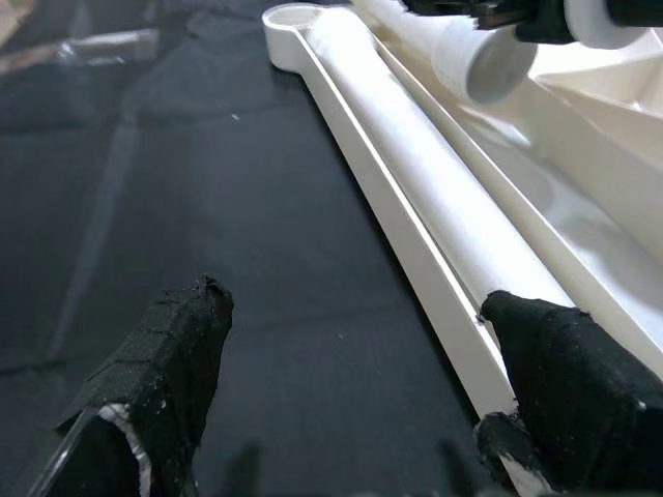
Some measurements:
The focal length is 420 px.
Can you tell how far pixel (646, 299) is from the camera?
19.6 cm
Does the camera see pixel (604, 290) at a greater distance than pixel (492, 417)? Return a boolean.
true
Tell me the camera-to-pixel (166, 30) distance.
41.7 cm
